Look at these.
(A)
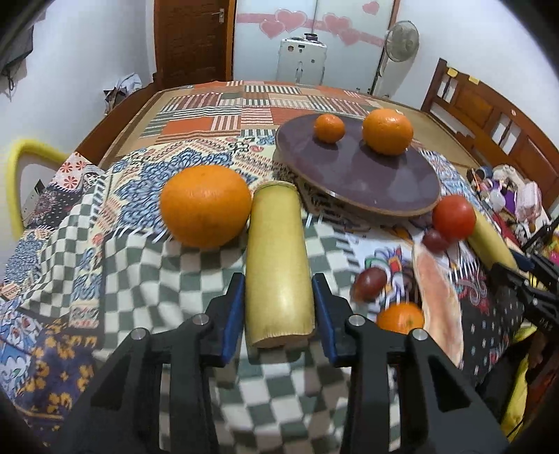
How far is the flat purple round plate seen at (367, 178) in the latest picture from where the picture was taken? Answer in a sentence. It's roughly 20.7 centimeters from the lens.
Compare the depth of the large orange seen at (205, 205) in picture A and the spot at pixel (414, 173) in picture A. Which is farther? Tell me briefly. The spot at pixel (414, 173) in picture A, I'd say.
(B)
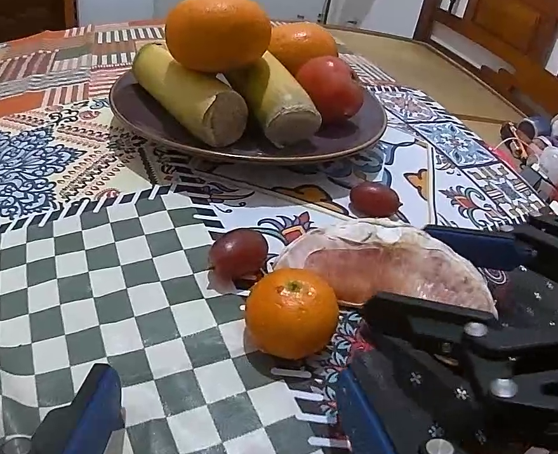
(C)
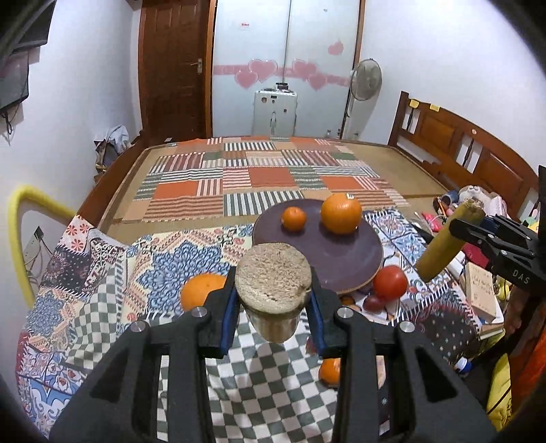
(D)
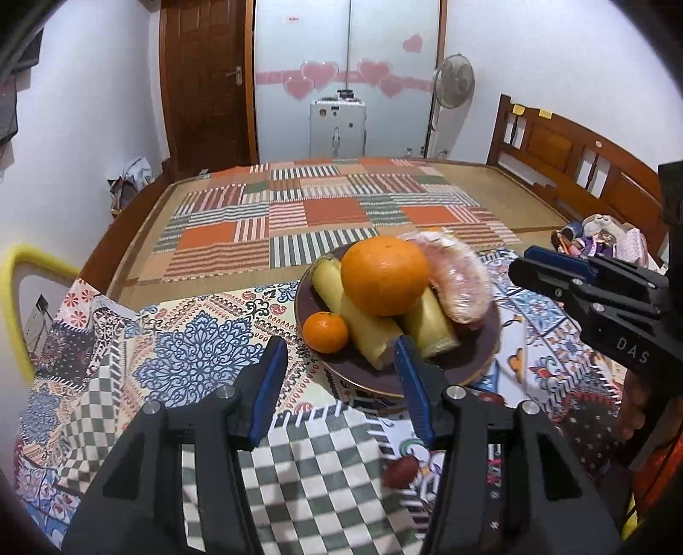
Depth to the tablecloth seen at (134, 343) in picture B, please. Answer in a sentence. It's about 13.5 centimeters away.
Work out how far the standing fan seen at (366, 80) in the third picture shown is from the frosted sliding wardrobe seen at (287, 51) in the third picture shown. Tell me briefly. Close to 80.4 centimeters.
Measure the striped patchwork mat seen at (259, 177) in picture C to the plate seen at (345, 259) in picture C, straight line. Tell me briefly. About 62.5 centimeters.
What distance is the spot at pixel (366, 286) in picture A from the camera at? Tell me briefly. Depth: 12.3 centimeters.
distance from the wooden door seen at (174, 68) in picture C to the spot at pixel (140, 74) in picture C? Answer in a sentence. I get 44.7 centimeters.
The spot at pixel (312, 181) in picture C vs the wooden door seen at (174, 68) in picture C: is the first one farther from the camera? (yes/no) No
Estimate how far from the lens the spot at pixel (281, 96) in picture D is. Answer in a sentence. That's 156.7 centimeters.
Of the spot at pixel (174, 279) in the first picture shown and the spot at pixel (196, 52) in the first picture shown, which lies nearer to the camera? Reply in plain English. Closer: the spot at pixel (174, 279) in the first picture shown
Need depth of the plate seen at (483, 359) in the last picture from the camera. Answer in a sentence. It's roughly 18.3 centimeters from the lens.
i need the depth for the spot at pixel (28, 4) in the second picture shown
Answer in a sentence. I'd estimate 183.0 centimeters.
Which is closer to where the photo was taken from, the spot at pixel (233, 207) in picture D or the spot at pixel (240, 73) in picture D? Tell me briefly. the spot at pixel (233, 207) in picture D
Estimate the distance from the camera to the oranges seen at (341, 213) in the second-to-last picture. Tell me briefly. Roughly 29.8 centimeters.
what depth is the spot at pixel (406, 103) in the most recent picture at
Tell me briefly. Close to 176.9 centimeters.
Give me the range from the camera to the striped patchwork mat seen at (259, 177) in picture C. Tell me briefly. Roughly 84.6 centimeters from the viewpoint.
